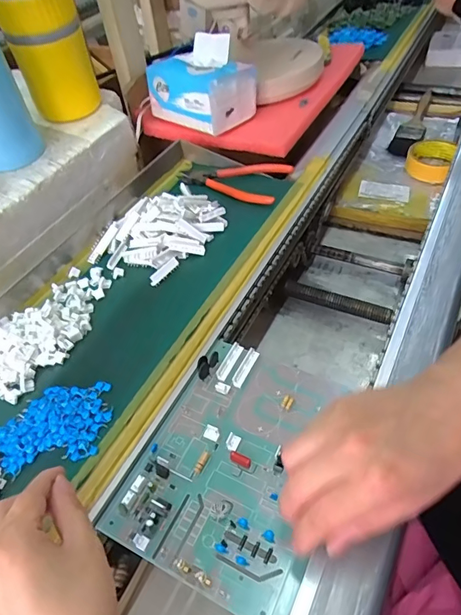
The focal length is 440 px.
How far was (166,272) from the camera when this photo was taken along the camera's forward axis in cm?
47.4

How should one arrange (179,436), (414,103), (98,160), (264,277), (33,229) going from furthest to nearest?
(414,103)
(98,160)
(33,229)
(264,277)
(179,436)

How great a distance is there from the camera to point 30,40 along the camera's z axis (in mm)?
522

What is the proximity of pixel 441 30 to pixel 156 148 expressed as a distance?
70.8cm

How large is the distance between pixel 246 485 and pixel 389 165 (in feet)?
1.944

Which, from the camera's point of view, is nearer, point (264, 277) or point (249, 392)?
point (249, 392)

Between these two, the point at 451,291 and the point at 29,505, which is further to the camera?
the point at 451,291

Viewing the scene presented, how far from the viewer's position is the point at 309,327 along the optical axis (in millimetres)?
554

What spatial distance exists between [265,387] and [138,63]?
54.7 centimetres

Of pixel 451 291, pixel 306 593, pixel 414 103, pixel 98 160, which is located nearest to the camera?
pixel 306 593

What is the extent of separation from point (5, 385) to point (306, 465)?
0.281 m

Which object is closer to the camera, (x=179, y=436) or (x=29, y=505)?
(x=29, y=505)

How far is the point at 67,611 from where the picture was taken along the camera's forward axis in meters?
0.206

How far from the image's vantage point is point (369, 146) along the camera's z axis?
29.82 inches

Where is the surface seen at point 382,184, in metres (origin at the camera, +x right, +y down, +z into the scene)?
(0.239, -0.192, 0.692)

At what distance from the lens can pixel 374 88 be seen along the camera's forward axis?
71.9 cm

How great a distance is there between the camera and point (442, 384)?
27.0 centimetres

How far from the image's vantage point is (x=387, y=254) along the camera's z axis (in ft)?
2.130

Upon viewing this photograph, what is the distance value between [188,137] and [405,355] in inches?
17.32

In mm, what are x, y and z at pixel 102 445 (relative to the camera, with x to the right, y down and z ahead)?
(-101, 109, 348)

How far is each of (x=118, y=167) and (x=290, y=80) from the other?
0.286 m

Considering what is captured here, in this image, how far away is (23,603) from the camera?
203 mm

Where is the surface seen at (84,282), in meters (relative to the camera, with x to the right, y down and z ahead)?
(-0.159, -0.027, 0.479)
